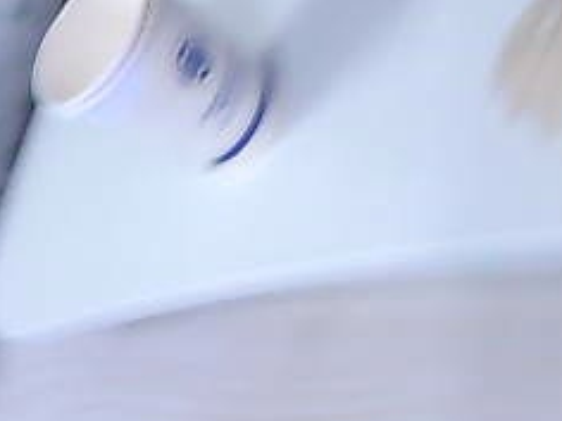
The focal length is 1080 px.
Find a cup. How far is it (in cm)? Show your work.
Pixel: (148, 67)
Endpoints: (56, 19), (267, 100)
Size in the image = √((267 - 56)² + (100 - 19)²) = 226 px
Real size ≈ 9.8 cm
Depth = focal length × real size / size in the image = 1080 × 9.8 / 226 = 46.8 cm
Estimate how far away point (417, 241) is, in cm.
39.3
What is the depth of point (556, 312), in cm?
40.5
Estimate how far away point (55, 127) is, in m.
0.657
